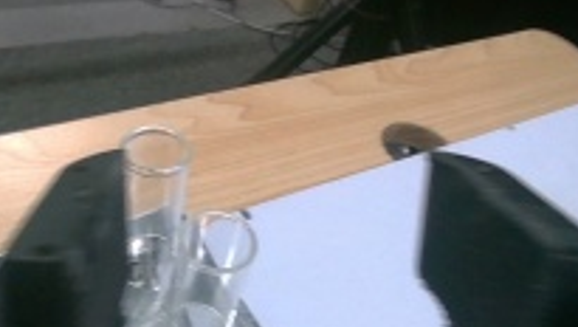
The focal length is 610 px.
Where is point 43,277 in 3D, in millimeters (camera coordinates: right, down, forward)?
(-29, 14, 69)

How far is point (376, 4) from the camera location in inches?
57.58

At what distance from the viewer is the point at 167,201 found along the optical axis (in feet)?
0.36

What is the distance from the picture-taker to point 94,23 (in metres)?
1.59

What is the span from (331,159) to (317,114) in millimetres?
42

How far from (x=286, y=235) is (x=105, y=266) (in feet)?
0.64

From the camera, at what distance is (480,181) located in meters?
0.09

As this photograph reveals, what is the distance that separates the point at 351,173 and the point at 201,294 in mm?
212

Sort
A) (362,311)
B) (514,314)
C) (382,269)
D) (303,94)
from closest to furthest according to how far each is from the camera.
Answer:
(514,314) < (362,311) < (382,269) < (303,94)

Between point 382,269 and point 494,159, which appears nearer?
point 382,269

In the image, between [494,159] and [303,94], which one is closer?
[494,159]

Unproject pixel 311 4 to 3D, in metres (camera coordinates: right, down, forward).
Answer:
(0.061, -0.474, 1.869)

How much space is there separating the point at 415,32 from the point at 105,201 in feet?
4.78

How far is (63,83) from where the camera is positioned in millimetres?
1376

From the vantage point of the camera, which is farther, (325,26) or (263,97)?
(325,26)

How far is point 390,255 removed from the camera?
0.939ft

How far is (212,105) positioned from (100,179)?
0.907 feet

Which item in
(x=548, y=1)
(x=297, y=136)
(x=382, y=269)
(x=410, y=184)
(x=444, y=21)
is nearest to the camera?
(x=382, y=269)

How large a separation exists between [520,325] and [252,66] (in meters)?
1.59

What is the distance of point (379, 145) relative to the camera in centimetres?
38.1

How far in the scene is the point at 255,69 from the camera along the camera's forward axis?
162.4cm

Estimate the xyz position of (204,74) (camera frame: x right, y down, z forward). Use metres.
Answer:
(-0.217, -0.224, 1.549)

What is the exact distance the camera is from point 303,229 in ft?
0.92
